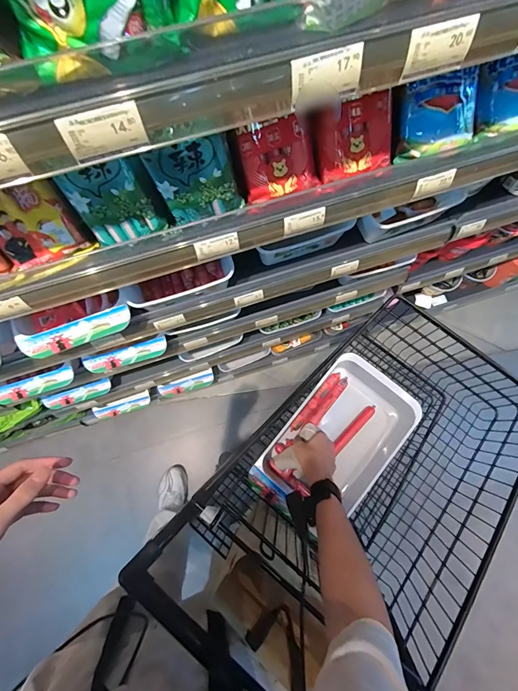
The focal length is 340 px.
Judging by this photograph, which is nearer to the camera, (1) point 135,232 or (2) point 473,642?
(1) point 135,232

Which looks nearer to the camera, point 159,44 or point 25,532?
point 159,44

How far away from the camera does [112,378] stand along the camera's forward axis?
112.6cm

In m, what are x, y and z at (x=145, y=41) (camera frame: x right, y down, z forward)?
(-0.084, -0.224, 0.251)

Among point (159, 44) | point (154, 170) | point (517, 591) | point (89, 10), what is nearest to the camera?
point (89, 10)

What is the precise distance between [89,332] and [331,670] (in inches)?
24.11

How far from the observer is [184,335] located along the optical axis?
919 mm

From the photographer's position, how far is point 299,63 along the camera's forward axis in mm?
291

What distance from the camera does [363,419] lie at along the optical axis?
78.0cm

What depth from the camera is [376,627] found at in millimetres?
349

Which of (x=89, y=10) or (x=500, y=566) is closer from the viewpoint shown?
(x=89, y=10)

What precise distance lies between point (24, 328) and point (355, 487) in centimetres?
76.0

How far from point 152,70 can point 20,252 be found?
0.309 metres

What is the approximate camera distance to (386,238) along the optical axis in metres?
0.738

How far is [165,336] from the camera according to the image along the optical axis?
88.6 centimetres

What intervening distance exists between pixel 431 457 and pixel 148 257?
29.42 inches

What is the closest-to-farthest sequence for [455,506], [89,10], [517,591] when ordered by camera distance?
1. [89,10]
2. [455,506]
3. [517,591]

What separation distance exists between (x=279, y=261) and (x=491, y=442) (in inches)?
23.62

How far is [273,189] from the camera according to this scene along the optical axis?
1.547 feet

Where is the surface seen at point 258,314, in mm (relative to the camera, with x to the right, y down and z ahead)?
(-1, -83, 929)

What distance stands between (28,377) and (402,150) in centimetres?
94.0

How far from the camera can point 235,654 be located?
0.532 meters

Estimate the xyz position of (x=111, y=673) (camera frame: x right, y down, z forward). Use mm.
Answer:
(-203, 451, 468)
